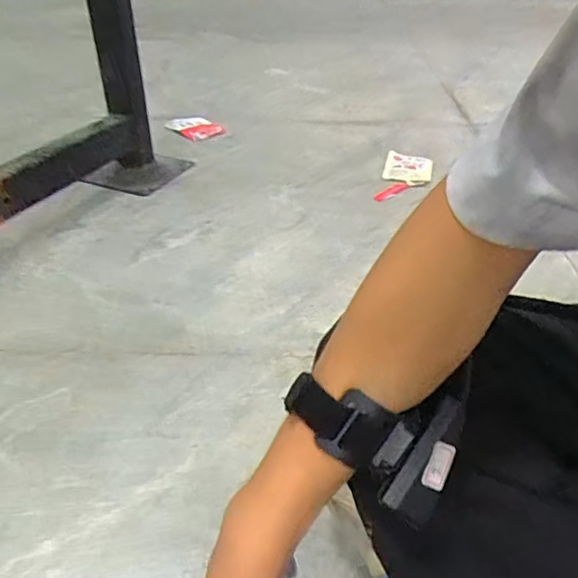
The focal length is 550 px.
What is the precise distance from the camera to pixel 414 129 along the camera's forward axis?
1.26 meters

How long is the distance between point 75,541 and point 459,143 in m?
1.04

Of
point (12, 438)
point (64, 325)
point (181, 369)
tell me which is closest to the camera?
point (12, 438)

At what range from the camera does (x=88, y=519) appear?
1.546 ft

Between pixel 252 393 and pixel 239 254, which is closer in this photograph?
pixel 252 393

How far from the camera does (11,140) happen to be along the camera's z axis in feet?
4.08

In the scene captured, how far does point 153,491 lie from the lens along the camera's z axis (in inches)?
19.39

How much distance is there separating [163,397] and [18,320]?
0.24 m

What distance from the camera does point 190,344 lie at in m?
0.65

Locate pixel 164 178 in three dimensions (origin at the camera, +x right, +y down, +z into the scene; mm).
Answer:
(-236, -208, 1038)

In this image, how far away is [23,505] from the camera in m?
0.48

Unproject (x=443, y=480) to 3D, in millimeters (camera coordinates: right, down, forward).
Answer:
(83, 103, 297)

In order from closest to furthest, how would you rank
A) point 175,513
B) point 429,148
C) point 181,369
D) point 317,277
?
point 175,513, point 181,369, point 317,277, point 429,148

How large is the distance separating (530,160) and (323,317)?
17.94 inches

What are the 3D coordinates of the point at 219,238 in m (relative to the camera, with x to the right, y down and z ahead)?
(-0.108, -0.079, 0.851)

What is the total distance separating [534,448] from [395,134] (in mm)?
1008

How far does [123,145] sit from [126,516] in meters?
0.70

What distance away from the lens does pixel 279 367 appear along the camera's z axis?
62.0 cm

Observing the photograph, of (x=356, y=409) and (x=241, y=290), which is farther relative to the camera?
(x=241, y=290)

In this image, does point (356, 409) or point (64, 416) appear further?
point (64, 416)

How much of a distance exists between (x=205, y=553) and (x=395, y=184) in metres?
0.74

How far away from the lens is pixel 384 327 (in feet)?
0.90

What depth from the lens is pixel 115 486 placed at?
19.59 inches
